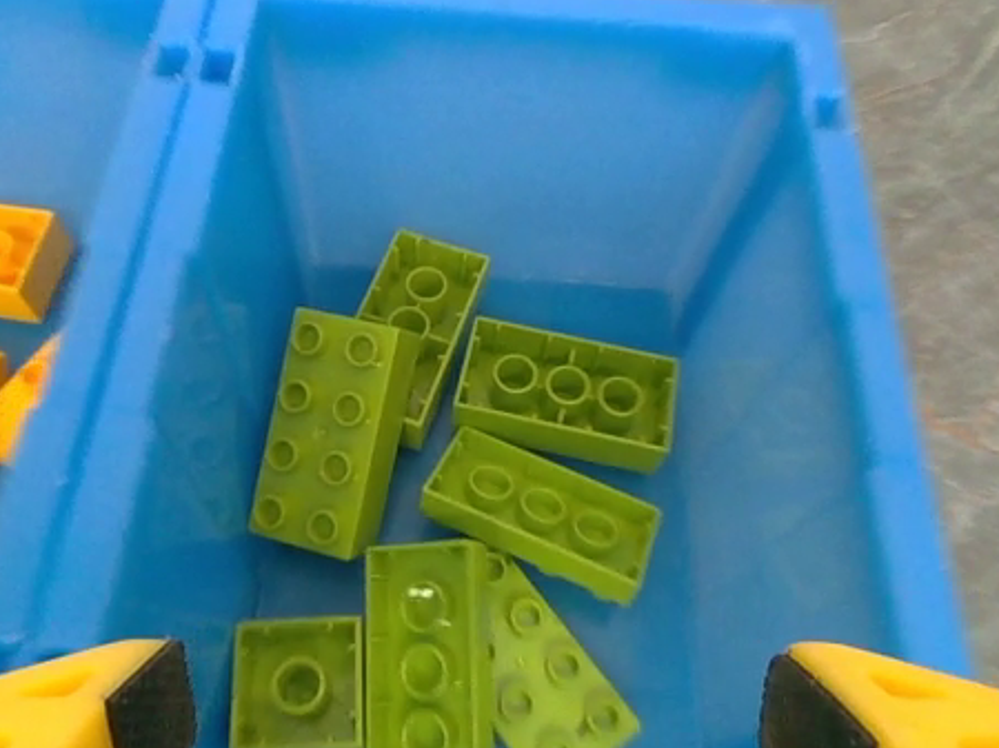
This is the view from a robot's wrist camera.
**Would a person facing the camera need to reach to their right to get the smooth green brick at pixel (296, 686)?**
Yes.

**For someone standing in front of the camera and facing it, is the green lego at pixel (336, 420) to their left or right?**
Right.

